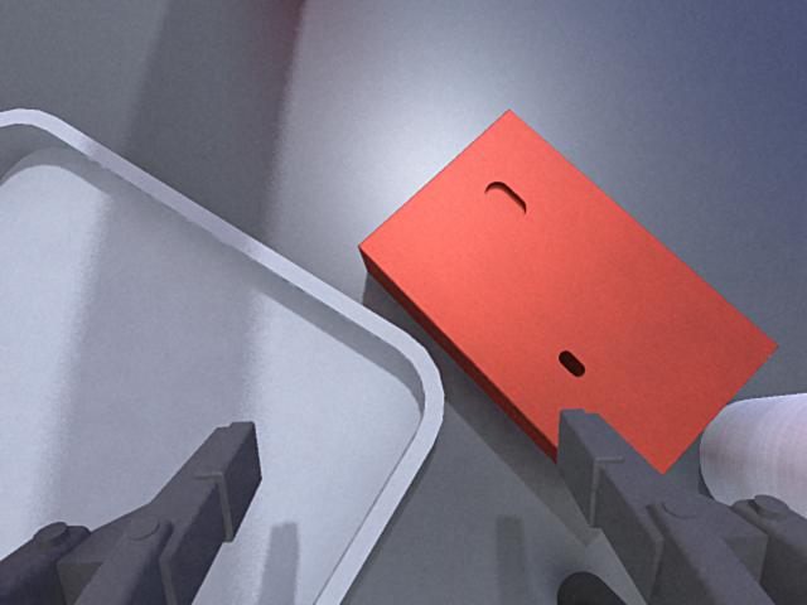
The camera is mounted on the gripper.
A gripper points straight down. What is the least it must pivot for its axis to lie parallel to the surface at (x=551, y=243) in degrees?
90

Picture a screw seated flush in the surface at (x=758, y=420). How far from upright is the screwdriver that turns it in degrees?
84

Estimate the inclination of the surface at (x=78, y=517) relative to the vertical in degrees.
90

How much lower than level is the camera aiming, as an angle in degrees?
79

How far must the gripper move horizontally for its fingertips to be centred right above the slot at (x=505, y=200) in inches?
4

